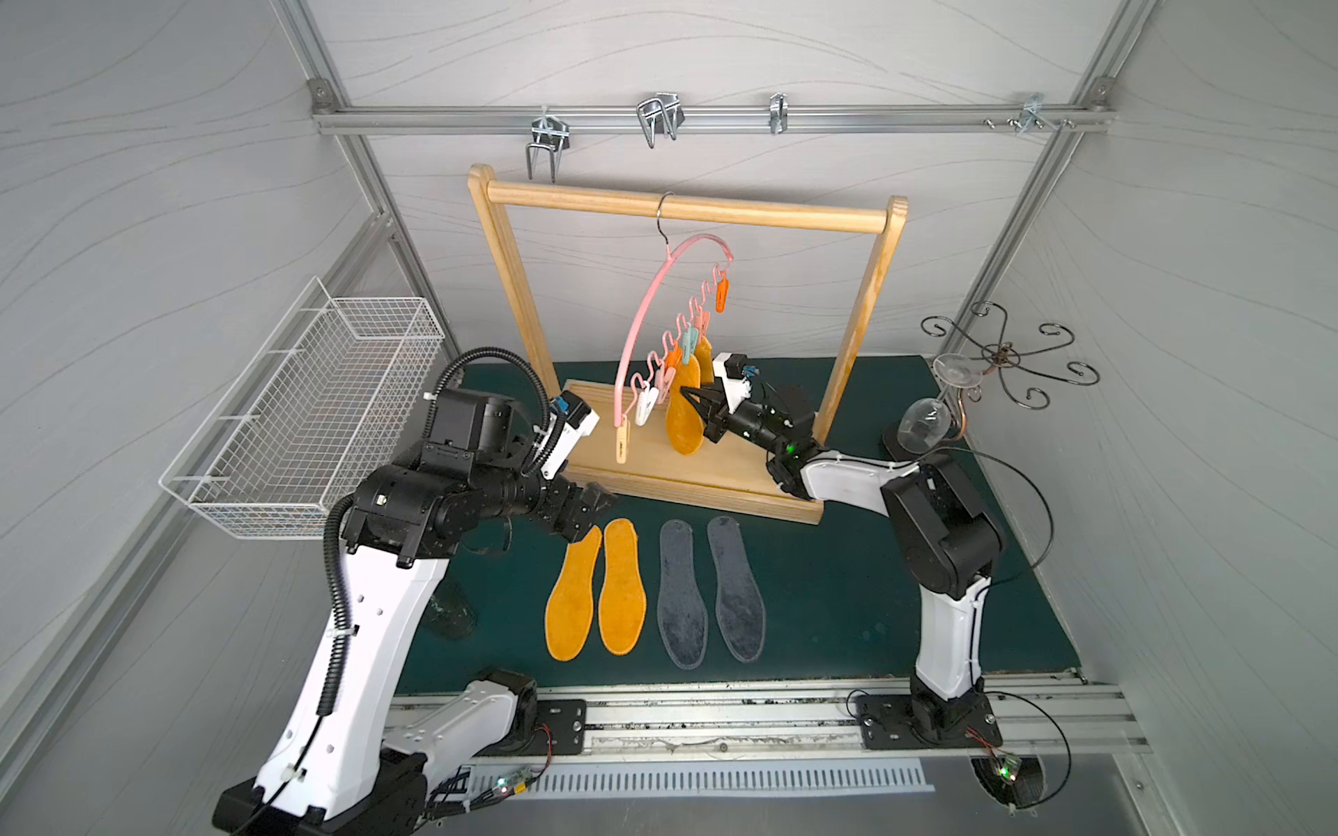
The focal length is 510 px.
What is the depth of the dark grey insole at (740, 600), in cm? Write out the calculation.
Opposite edges: (738, 539), (743, 662)
Physical span ≈ 20.4 cm
Span in the image = √((743 - 738)² + (662 - 539)²) = 123 px
Depth = focal length × physical span / span in the image = 510 × 20.4 / 123 = 84.6 cm
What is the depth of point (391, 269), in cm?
100.5
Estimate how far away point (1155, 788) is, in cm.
72.2
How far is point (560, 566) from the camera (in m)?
0.907
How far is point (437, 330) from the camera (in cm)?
81.3
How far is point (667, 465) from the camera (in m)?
1.031
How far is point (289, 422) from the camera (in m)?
0.690
